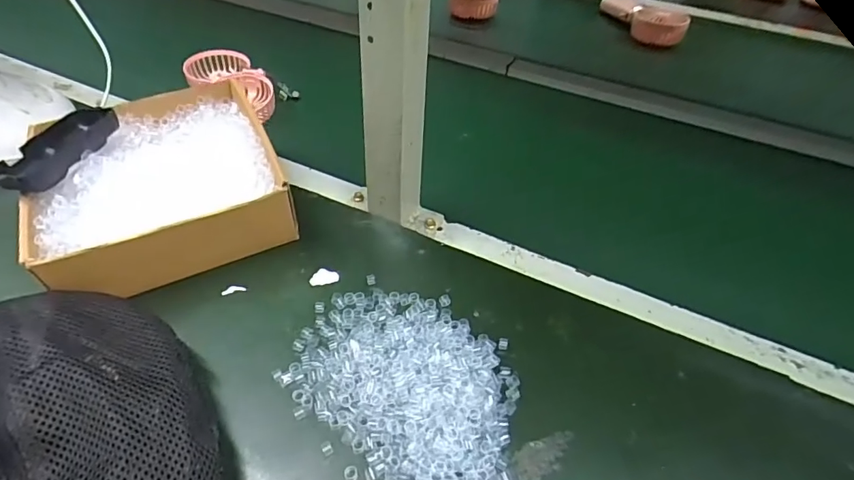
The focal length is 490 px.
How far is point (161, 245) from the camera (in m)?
0.439
